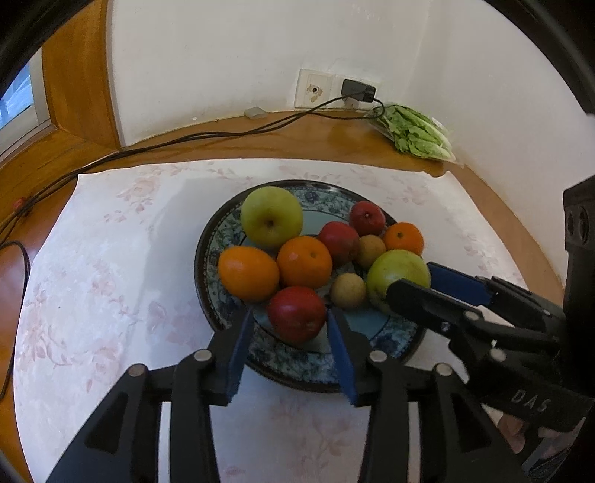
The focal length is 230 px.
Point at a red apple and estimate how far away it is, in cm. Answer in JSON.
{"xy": [296, 311], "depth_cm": 11.0}
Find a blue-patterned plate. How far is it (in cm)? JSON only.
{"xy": [306, 368], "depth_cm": 11.7}
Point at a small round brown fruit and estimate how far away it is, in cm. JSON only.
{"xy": [348, 289], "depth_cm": 13.8}
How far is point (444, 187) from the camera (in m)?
0.305
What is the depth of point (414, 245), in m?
0.150
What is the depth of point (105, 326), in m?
0.113
